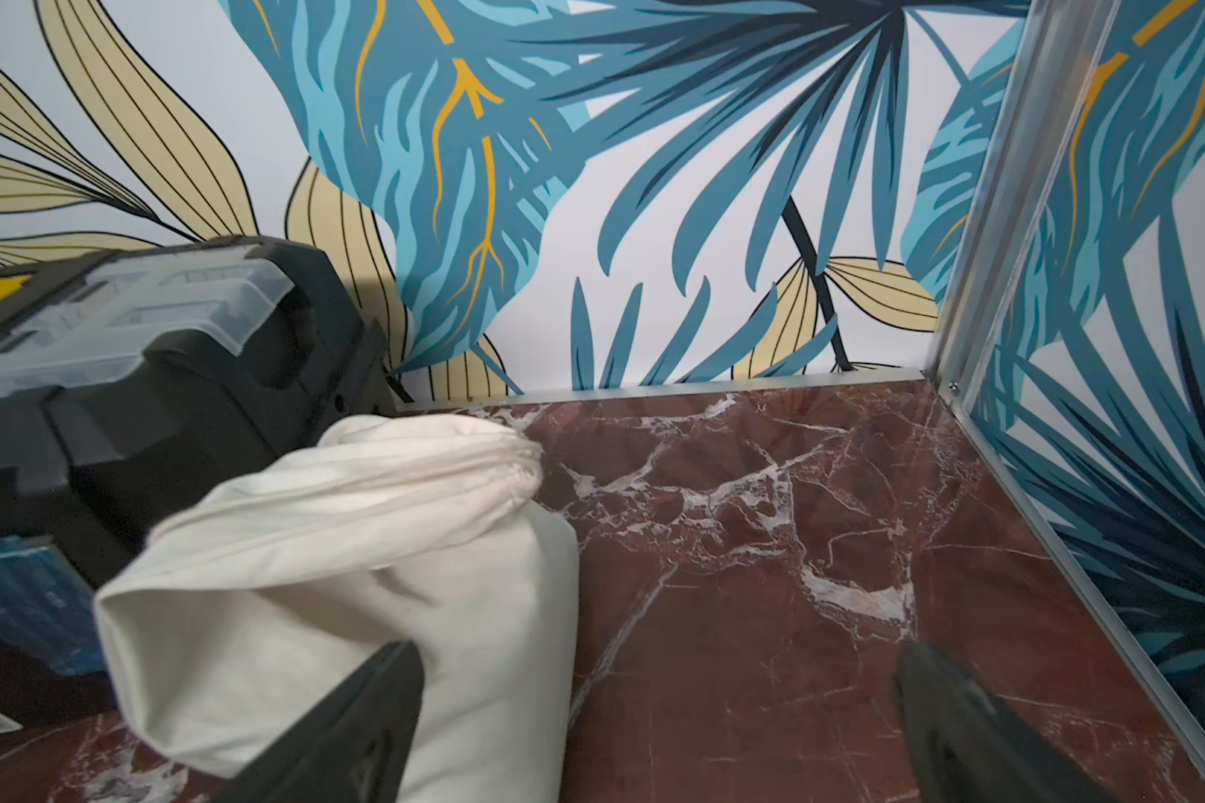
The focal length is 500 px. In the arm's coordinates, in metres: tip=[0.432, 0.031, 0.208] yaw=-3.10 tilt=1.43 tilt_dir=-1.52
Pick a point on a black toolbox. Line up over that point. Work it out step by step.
Black toolbox: at (107, 375)
Where the gripper would land: below the image
Gap right in the image ~ -0.224 m
Gap up in the image ~ 0.117 m
Image right, in the arm's axes = (cos(yaw), sin(yaw)) = (cos(-3.10), sin(-3.10)) = (-0.999, -0.042)
Image up, in the arm's axes = (-sin(yaw), cos(yaw)) = (0.042, -0.999)
Move = gap right * image right + gap up * image up = -0.224 * (-0.999, -0.042) + 0.117 * (0.042, -0.999) = (0.229, -0.107) m
Goal = tip + move = (0.432, 0.031) + (0.229, -0.107) = (0.661, -0.076) m
Distance to move = sqrt(0.229**2 + (-0.107)**2) = 0.253 m
Lined up before the move (within 0.02 m)? 0.253 >= 0.02, so no
